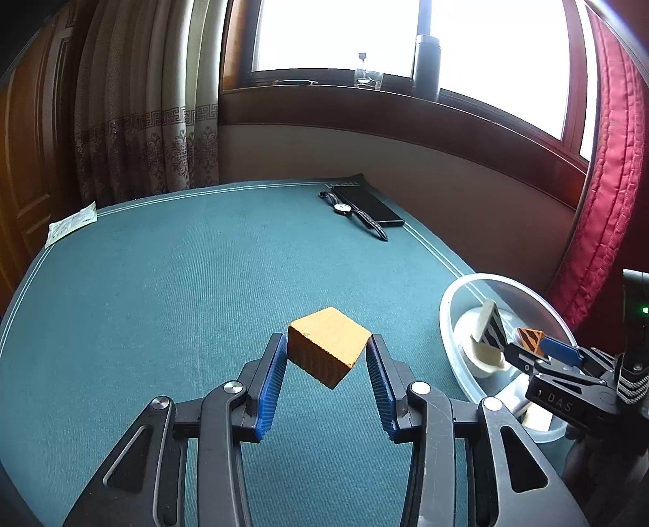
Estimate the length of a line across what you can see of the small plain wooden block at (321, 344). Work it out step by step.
True span ≈ 3.2 cm
Endpoints: (304, 369), (343, 313)
Span in pixels = √((343 − 304)² + (369 − 313)²) = 68 px
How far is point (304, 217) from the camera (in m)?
0.41
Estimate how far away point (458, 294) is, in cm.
25.9
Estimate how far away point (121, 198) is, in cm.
61.2
